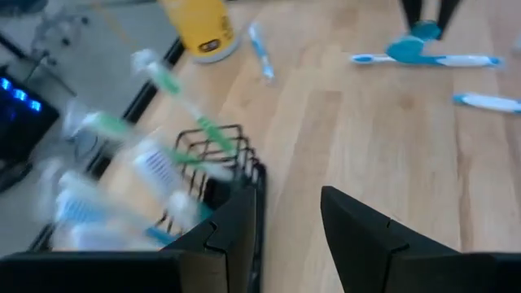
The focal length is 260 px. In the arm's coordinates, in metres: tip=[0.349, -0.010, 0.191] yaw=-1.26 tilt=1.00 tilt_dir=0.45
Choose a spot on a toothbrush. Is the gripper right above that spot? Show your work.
Toothbrush: pixel (507, 105)
Where the gripper would land: (316, 280)
Offset right in the image ≈ 0.242 m
Offset up in the image ≈ 0.170 m
Image right, in the arm's axes = (cos(yaw), sin(yaw)) = (cos(-1.26), sin(-1.26)) = (0.306, -0.952)
Image up, in the arm's axes = (-sin(yaw), cos(yaw)) = (0.952, 0.306)
Move = offset right × image right + offset up × image up = 0.242 × (0.306, -0.952) + 0.170 × (0.952, 0.306) = (0.236, -0.178) m
Target = tip + move = (0.349, -0.010) + (0.236, -0.178) = (0.585, -0.188) m
Distance to move = √(0.236² + (-0.178)²) = 0.296 m
Lined up (within 0.02 m)? 0.296 ≥ 0.02, so no
